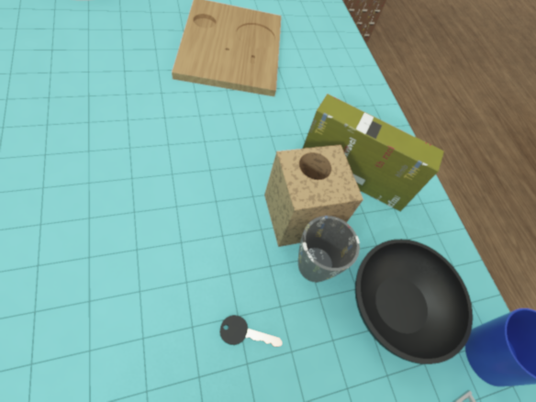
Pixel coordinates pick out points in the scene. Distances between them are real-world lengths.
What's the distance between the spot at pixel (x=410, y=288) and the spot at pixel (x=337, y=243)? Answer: 3in
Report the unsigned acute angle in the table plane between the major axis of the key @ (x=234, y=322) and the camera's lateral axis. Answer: 24°
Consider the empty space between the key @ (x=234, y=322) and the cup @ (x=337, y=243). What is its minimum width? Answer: 2in
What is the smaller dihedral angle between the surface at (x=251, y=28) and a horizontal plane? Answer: 3°
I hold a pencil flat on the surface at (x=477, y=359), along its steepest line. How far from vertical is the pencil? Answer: 2°
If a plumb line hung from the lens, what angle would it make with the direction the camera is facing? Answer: 31°
